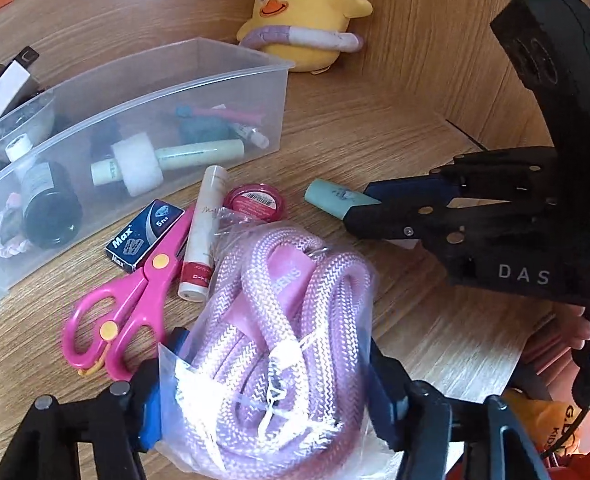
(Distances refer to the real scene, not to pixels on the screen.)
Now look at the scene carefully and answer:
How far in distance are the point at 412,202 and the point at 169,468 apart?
16.0 centimetres

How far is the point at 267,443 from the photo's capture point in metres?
0.073

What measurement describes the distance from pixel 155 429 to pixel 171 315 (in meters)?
0.066

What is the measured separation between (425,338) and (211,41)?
11.64 inches

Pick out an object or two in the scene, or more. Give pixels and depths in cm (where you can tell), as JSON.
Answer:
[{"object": "bagged rope", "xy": [285, 368]}, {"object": "pink scissors", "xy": [129, 313], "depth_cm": 11.7}]

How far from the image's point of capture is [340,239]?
0.164 meters

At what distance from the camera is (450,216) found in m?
0.100

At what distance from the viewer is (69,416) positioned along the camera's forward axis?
52 mm

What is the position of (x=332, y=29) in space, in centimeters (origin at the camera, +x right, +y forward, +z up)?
(5.2, 27.7, 26.1)

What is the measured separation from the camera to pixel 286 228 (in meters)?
0.129

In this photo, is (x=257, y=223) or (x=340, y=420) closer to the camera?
(x=340, y=420)

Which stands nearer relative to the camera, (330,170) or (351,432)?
(351,432)

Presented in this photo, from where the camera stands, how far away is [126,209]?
6.19 inches

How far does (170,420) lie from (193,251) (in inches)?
3.13

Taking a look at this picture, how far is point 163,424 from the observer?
2.77 inches

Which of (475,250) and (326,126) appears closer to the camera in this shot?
(475,250)

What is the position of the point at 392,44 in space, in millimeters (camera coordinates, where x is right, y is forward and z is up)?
(142, 311, 275)

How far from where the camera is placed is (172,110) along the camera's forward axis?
0.438 feet
